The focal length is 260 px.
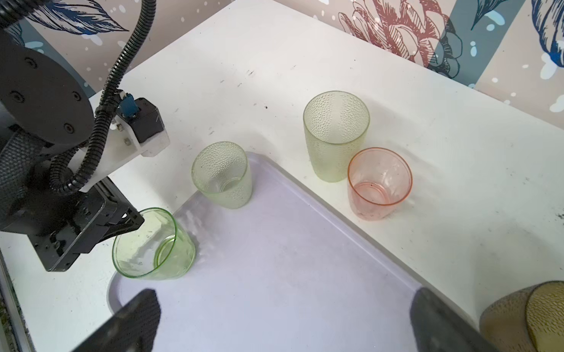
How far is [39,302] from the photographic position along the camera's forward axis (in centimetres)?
36.6

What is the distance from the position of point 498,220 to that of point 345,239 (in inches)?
7.99

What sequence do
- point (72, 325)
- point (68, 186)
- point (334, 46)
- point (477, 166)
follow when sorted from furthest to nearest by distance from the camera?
point (334, 46)
point (477, 166)
point (72, 325)
point (68, 186)

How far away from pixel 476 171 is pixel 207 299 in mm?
408

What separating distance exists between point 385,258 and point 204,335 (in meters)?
0.234

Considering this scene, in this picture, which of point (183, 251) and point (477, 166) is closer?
point (183, 251)

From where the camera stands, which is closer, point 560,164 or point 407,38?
point 560,164

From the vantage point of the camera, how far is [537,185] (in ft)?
1.162

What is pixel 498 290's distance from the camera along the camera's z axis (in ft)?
1.010

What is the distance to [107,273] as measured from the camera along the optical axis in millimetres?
371

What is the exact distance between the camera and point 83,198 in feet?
0.748

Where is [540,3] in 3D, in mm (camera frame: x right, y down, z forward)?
(352, -220, 327)

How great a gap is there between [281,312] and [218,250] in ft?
0.368

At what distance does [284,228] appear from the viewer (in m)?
0.366

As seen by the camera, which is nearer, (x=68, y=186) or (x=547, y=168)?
(x=68, y=186)

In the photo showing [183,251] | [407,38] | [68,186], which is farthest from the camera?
[407,38]

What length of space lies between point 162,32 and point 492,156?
0.747 meters

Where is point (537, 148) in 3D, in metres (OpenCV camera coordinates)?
(0.384, -0.039, 0.377)

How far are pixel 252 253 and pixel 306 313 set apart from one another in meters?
0.096

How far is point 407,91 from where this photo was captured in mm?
453

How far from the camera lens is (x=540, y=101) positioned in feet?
1.305

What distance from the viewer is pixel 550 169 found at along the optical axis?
1.185 feet

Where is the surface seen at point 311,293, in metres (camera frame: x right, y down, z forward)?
(0.036, 0.134, 0.328)
